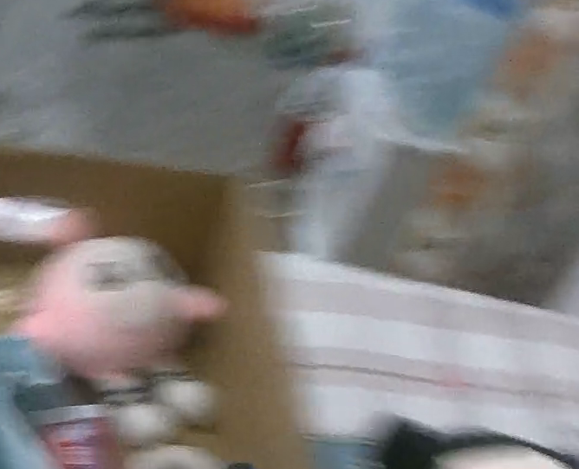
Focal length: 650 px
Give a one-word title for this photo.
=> Clutter
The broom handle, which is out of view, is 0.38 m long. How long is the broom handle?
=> 0.38 m
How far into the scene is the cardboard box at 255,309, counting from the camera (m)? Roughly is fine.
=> Roughly 0.33 m.
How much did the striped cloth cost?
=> Can't tell from the photo
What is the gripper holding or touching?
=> Nothing that can be seen
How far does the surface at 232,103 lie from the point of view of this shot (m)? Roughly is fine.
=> Roughly 1.75 m.
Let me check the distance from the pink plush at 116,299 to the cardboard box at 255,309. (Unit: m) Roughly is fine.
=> Roughly 0.08 m.
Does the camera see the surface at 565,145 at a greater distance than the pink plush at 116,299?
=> Yes.
